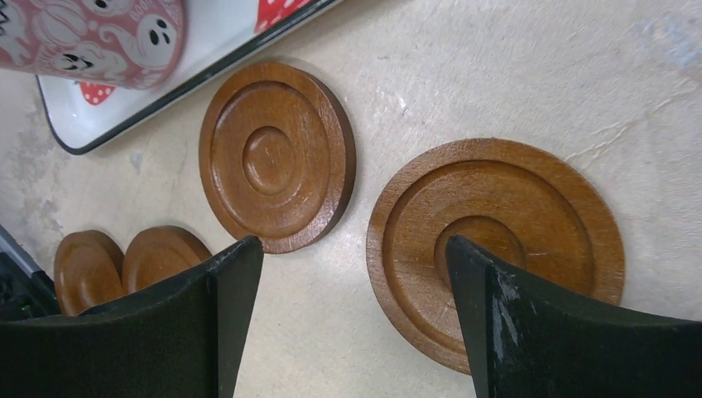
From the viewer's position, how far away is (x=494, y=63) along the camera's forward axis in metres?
0.16

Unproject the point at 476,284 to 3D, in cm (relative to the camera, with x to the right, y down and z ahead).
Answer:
(3.7, 2.5, 11.3)

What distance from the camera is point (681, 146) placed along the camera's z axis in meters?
0.13

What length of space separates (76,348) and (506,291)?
88 mm

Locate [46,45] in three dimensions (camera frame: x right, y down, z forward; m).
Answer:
(-0.155, -0.079, 0.177)

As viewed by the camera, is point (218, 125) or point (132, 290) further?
point (132, 290)

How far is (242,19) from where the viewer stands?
21.1cm

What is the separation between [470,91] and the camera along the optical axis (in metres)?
0.16

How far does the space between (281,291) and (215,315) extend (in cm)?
13.0

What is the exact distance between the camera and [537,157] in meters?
0.14

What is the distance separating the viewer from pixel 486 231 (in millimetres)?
161

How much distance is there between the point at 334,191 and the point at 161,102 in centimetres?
13.6

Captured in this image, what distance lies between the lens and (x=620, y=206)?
0.14 metres

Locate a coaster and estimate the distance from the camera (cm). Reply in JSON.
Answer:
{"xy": [497, 240], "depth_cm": 16.0}

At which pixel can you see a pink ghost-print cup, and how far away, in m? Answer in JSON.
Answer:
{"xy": [91, 37], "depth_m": 0.188}

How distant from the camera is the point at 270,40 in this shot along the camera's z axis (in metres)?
0.19

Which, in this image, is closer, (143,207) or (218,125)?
(218,125)

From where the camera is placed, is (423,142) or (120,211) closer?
(423,142)

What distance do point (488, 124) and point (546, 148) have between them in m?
0.03
